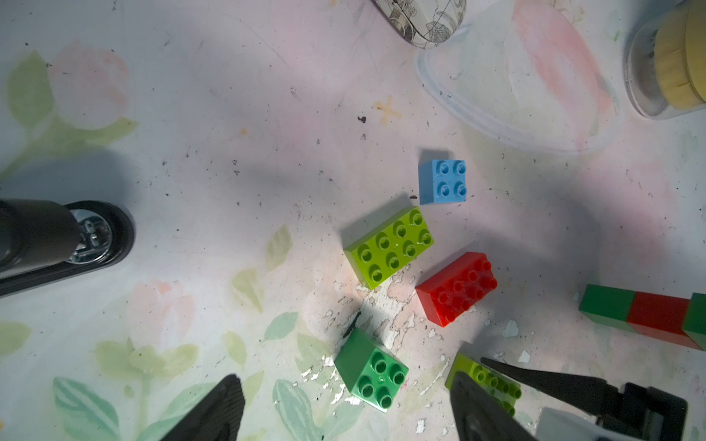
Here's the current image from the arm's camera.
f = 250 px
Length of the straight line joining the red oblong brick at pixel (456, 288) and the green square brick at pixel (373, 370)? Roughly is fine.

~4 inches.

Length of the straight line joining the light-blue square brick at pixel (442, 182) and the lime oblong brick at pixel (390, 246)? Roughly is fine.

~3 inches.

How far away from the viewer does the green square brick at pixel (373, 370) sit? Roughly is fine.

~6 inches.

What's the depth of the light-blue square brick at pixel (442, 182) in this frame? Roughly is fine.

~8 inches.

